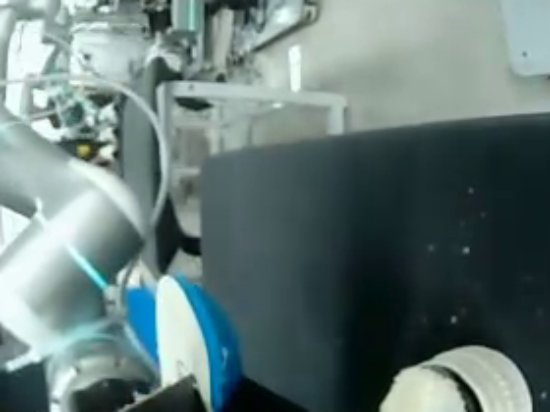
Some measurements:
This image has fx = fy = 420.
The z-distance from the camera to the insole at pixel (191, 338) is 11.0 centimeters.
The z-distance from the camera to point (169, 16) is 299.2 centimeters.
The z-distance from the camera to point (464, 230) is 21.9 centimeters.
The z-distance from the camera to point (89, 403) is 23.9 centimeters.
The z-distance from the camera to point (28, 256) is 31.0 centimeters.
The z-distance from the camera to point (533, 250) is 17.7 centimeters.
